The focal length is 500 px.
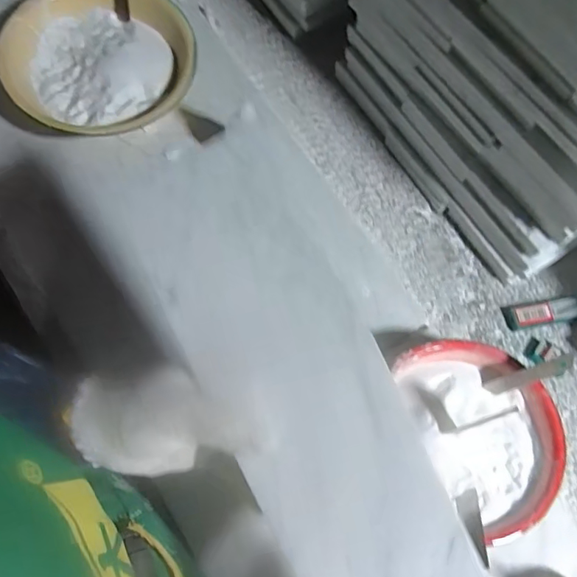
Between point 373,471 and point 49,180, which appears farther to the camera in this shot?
point 49,180

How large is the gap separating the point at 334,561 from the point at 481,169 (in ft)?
1.296

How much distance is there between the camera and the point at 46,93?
0.552 metres

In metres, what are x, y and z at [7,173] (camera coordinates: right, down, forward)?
(-0.283, -0.106, 0.523)

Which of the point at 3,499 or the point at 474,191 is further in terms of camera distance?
the point at 474,191

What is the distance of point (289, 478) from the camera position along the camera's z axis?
266 millimetres

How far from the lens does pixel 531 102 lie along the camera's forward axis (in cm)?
44.3

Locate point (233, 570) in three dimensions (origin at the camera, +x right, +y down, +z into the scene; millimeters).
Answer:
(-46, 236, 374)

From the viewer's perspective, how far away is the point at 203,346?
28.4 centimetres

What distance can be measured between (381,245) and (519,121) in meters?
0.157

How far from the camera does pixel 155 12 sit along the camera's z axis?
572 millimetres

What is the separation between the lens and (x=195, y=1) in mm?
652

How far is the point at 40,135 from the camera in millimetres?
548

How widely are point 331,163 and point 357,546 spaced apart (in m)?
0.415

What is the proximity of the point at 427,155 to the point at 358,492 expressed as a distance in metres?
0.392

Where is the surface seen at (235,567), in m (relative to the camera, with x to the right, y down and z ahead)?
(-0.044, 0.234, 0.375)

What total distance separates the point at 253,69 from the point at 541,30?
319 mm

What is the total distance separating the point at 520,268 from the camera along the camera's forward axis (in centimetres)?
50.9

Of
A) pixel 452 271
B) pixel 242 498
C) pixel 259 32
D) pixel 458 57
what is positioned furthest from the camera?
pixel 259 32

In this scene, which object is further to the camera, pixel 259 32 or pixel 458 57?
pixel 259 32

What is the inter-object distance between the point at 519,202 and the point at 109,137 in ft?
1.331

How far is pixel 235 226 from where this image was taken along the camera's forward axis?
0.946 ft

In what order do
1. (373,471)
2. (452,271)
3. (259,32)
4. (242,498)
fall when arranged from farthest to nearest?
(259,32)
(452,271)
(242,498)
(373,471)
